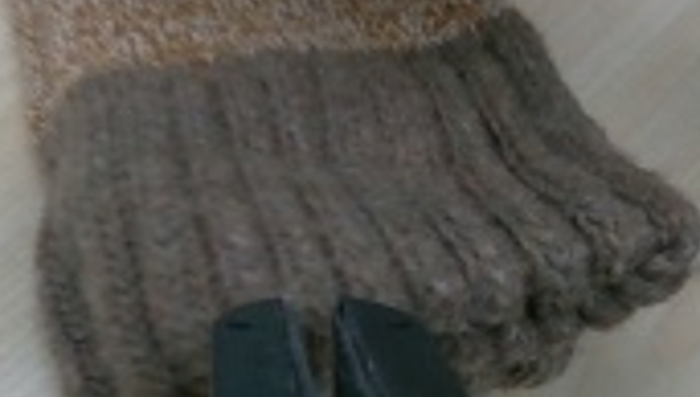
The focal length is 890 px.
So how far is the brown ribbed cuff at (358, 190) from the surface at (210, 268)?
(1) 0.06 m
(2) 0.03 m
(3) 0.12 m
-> (2)
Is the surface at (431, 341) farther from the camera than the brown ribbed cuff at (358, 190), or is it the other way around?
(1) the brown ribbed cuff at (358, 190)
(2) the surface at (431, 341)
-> (1)
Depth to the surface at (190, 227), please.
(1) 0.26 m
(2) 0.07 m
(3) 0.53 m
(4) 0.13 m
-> (4)
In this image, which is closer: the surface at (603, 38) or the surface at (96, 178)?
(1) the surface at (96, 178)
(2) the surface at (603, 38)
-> (1)
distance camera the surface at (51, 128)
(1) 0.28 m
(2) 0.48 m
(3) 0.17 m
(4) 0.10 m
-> (3)
